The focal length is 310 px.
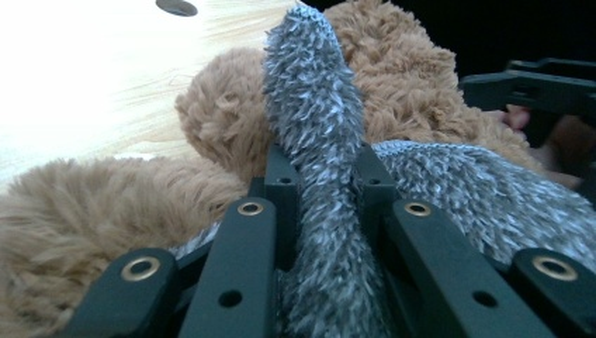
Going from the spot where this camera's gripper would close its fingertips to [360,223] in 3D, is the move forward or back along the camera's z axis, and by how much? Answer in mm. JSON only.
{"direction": "back", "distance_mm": 23}

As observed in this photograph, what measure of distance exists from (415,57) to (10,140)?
252 mm

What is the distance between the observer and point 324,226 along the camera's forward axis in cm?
8.2

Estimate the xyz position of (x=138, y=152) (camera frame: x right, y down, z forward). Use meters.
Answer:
(-0.113, -0.012, 0.216)

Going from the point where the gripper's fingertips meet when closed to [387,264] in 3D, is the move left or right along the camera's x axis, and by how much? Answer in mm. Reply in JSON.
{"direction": "right", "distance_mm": 18}

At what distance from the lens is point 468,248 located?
0.062 metres

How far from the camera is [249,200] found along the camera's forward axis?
80 millimetres

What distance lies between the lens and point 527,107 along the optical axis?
20.4 cm

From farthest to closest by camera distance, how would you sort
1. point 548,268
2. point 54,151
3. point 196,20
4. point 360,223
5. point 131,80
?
1. point 196,20
2. point 131,80
3. point 54,151
4. point 360,223
5. point 548,268

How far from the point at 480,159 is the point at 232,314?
91 mm

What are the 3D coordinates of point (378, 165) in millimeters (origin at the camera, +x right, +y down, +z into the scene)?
(24, -1, 91)

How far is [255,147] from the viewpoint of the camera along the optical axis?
0.439 ft

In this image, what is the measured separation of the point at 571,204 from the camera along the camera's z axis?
0.278 ft

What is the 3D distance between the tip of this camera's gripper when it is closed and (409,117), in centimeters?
8.3

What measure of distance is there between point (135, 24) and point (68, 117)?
0.160 metres

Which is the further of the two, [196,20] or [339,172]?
[196,20]

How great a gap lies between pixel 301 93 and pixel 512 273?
2.90 inches

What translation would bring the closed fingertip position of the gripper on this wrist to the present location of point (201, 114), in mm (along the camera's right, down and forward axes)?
(-54, -23, 48)

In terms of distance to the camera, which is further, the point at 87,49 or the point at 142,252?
the point at 87,49

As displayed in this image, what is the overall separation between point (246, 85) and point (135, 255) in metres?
0.104

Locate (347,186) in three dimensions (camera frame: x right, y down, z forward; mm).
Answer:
(15, 5, 89)

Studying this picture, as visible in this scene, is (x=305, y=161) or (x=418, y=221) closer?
(x=418, y=221)

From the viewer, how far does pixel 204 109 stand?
0.155m

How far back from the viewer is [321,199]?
8.7cm

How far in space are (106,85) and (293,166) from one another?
0.762ft

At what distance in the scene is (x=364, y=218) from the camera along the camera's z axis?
0.275ft

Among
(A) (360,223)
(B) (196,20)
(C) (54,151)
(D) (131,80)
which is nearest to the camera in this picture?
(A) (360,223)
